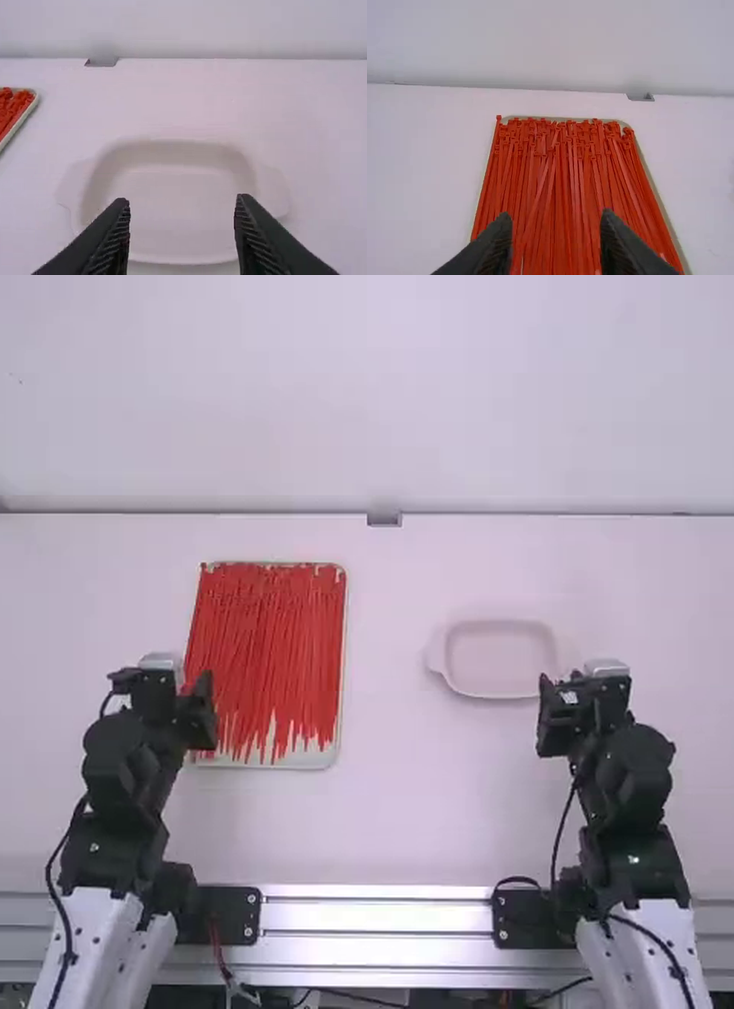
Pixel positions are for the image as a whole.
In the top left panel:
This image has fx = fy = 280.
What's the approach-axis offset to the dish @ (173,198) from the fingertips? Still 17.2 cm.
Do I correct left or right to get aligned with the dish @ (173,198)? Left for the dish @ (173,198).
